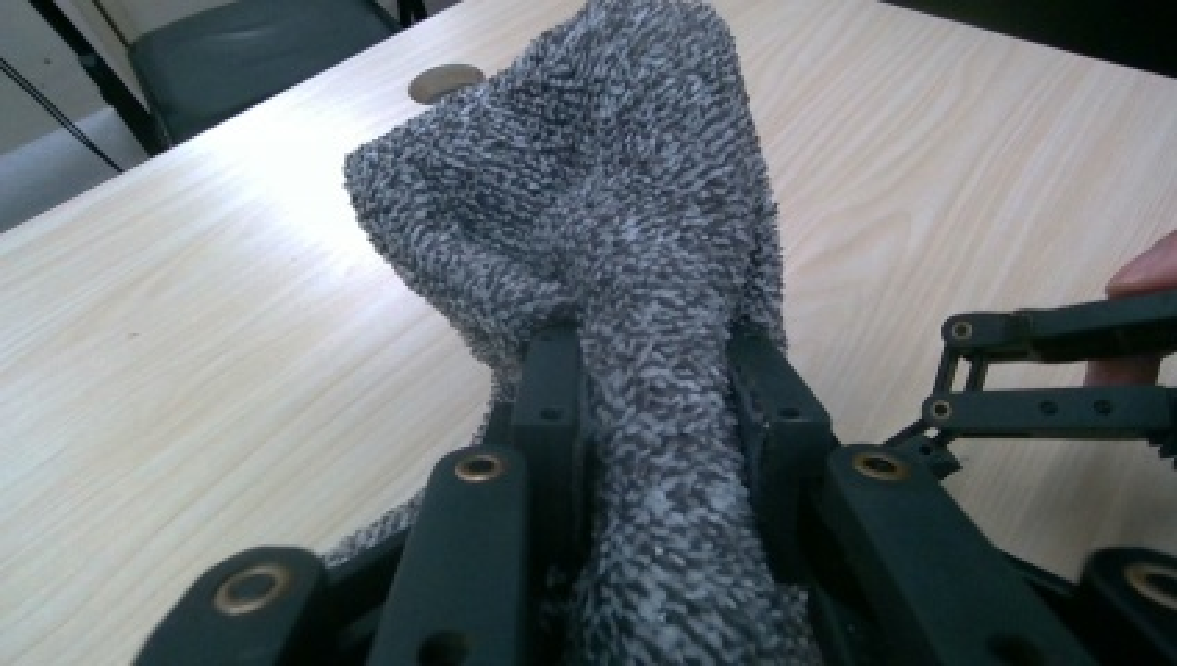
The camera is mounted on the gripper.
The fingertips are 10.8 cm off the table.
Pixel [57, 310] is 0.0 cm above the table.
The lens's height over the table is 20.4 cm.
